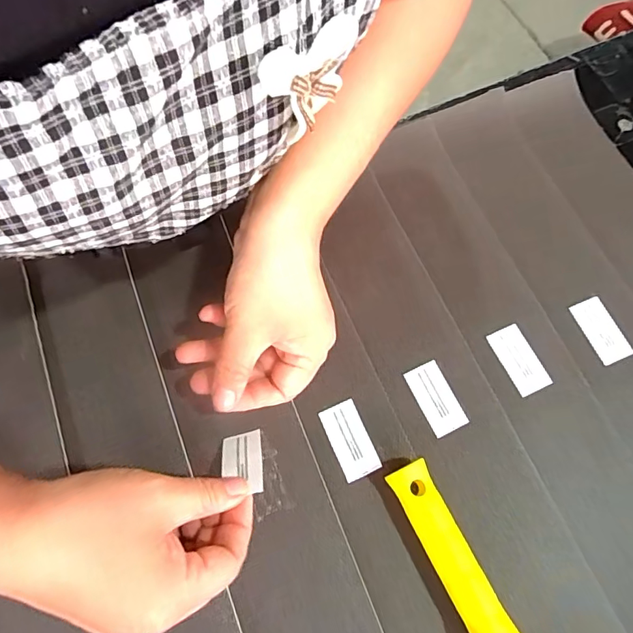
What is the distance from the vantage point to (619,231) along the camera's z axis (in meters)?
0.39

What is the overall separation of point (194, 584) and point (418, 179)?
1.094 ft

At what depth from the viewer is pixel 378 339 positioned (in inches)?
13.68

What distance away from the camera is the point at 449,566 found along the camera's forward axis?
27.6 cm

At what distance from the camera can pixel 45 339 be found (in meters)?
0.34

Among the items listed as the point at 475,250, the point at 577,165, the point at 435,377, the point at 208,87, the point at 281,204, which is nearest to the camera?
the point at 208,87

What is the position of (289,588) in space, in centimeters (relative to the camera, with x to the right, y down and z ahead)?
(-1.7, 16.7, 28.8)

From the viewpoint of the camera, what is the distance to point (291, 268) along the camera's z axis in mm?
271

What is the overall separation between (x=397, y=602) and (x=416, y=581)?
17 millimetres

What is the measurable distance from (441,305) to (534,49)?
1627 mm

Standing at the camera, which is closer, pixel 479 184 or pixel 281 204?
pixel 281 204

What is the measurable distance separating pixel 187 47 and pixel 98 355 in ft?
0.79

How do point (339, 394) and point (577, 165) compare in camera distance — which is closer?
point (339, 394)

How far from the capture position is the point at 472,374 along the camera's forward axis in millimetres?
341

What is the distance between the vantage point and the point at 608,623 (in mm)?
289

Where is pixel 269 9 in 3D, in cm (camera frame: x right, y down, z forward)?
(-1.7, -11.0, 17.0)

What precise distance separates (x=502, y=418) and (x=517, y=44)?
5.609ft

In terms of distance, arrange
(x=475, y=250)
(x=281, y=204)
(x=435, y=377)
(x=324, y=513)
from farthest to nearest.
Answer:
(x=475, y=250) → (x=435, y=377) → (x=324, y=513) → (x=281, y=204)

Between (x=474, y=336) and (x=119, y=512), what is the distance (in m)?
0.26

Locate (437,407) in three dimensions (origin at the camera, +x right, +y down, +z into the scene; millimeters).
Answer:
(86, 64, 333)

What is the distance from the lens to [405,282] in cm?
36.8

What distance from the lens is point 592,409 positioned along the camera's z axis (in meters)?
0.34
